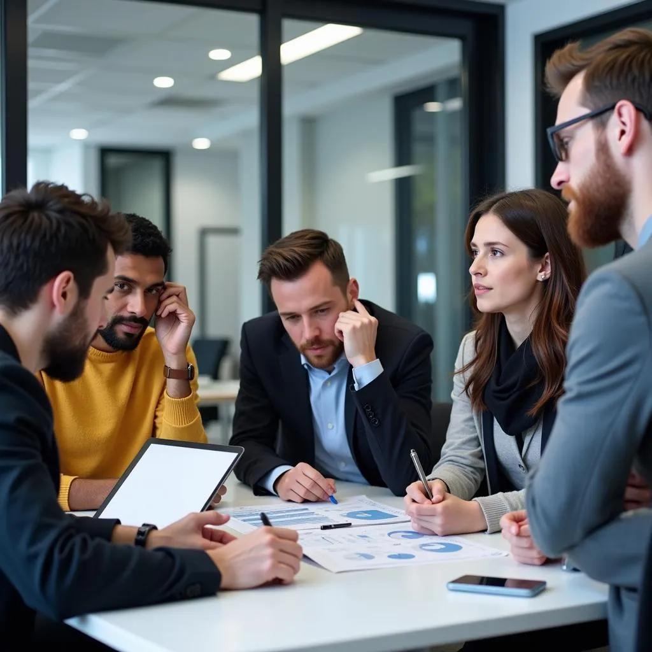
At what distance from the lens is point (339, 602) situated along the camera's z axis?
147 centimetres

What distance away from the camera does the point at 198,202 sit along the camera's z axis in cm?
1088

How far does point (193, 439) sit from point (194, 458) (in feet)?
1.57

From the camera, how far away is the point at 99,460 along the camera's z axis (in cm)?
246

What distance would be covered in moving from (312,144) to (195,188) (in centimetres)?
282

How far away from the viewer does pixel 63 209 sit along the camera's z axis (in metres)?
1.60

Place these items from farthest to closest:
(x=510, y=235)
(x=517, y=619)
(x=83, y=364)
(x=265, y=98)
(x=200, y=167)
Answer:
(x=200, y=167) > (x=265, y=98) > (x=510, y=235) > (x=83, y=364) > (x=517, y=619)

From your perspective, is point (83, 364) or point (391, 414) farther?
point (391, 414)

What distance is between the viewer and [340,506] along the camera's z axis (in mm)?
2234

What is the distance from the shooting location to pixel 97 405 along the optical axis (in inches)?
97.9

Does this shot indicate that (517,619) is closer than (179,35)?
Yes

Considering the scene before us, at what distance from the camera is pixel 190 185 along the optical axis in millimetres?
10836

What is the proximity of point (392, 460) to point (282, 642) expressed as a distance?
1.18 meters

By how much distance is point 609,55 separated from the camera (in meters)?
1.49

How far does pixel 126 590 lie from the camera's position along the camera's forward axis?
1.41 m

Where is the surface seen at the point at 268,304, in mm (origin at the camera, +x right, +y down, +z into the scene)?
(-251, -93, 4094)

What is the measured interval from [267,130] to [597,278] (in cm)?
288

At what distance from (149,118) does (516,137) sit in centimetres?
519

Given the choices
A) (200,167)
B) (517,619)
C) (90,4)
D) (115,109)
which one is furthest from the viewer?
(200,167)

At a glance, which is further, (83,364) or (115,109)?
(115,109)

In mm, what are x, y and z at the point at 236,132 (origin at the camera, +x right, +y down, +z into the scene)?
(-868, -1881, 9133)

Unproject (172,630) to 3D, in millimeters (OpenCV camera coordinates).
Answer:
(-217, 432, 1334)

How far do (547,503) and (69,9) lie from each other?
489cm
